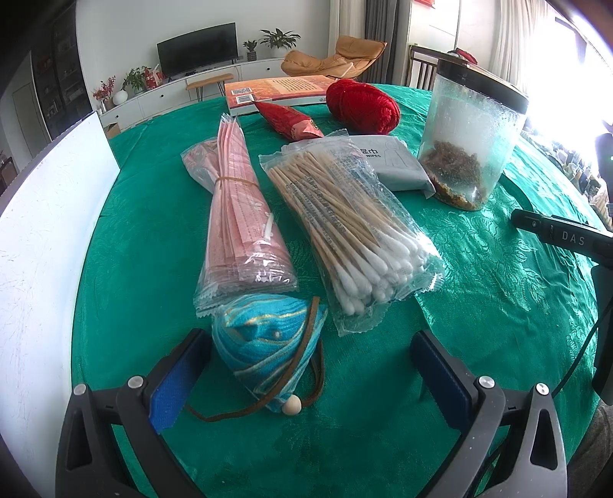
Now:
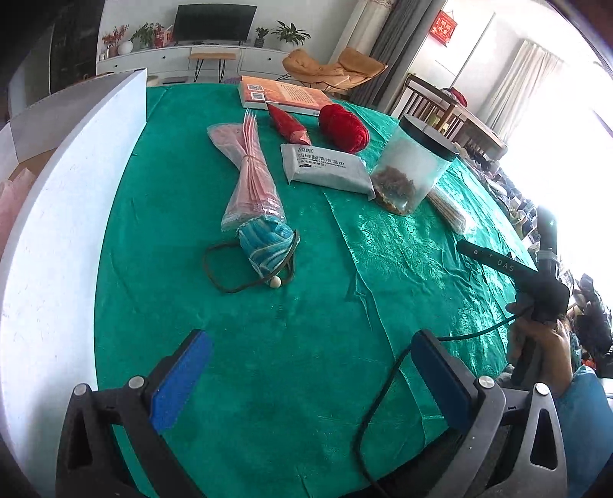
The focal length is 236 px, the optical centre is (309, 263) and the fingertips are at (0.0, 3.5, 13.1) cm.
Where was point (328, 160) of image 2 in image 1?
[352, 151]
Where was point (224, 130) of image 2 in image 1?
[197, 150]
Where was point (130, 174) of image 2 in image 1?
[97, 243]
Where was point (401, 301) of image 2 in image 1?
[504, 366]
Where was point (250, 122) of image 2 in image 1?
[228, 130]
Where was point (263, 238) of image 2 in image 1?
[239, 355]
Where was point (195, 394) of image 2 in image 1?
out of view
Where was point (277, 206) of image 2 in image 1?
[271, 260]
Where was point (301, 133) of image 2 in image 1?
[304, 124]
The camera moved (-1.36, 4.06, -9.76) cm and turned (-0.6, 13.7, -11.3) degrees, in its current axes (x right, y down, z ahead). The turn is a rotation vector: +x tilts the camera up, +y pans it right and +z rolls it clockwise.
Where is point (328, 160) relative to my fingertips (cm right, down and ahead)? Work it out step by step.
In image 1: (352, 151)
Lens distortion: too large to triangulate
Depth by eye ≈ 28.3 cm
Right of the camera ≈ 2.3 cm
Down from the camera ≈ -13.2 cm
Offset = (right, down, depth) - fingertips = (2.3, -13.2, 28.3) - (0.0, 3.5, 13.1) = (2.3, -16.7, 15.2) cm
Between the fingers? no
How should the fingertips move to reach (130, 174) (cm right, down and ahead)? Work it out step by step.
In image 1: (97, 243)
Lens distortion: too large to triangulate
Depth by eye ≈ 19.5 cm
Right of the camera ≈ -20.2 cm
Down from the camera ≈ -10.0 cm
Offset = (right, down, depth) - fingertips = (-20.2, -10.0, 19.5) - (0.0, 3.5, 13.1) = (-20.2, -13.5, 6.4) cm
Between the fingers? no
